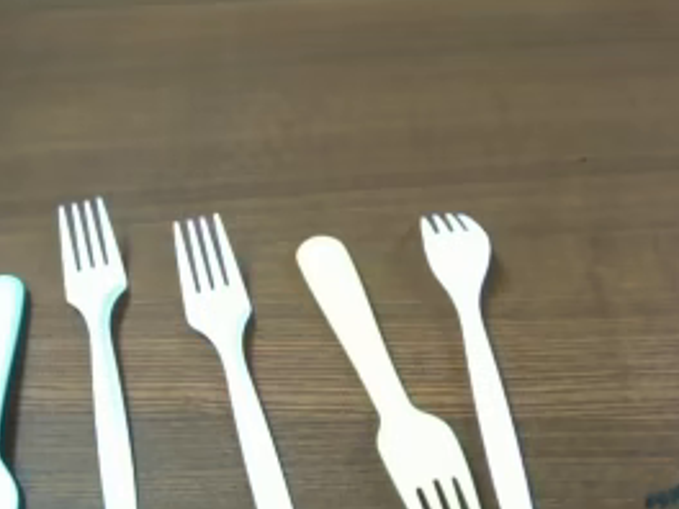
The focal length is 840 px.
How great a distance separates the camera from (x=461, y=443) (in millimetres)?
295

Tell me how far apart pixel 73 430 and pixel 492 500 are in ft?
0.498

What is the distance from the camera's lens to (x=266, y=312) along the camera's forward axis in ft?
1.150

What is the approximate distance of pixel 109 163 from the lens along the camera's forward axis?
1.459 ft

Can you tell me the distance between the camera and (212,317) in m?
0.346

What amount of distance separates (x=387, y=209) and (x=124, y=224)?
127mm

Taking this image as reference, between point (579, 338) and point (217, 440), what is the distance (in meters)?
0.145

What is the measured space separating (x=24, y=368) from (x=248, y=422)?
0.098 metres

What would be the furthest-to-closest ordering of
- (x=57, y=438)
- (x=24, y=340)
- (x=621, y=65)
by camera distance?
(x=621, y=65), (x=24, y=340), (x=57, y=438)

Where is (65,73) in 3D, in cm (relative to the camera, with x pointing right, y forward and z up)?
(-17.8, 52.8, 11.7)

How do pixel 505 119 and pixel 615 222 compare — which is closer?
pixel 615 222

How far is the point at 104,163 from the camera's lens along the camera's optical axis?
44.5cm

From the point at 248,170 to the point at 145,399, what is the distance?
0.153 meters

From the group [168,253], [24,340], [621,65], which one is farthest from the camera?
[621,65]

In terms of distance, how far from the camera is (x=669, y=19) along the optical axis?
1.760 ft

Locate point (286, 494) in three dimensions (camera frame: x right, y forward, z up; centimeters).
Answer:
(-1.8, 28.2, -8.0)

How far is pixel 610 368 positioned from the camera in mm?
317

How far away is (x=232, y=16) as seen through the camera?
22.80 inches

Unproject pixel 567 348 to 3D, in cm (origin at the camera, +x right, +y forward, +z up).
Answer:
(8.7, 32.6, -3.6)

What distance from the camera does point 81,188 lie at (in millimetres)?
427

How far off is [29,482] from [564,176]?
277mm

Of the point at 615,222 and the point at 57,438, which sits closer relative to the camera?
the point at 57,438

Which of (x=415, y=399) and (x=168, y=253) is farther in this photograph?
(x=168, y=253)
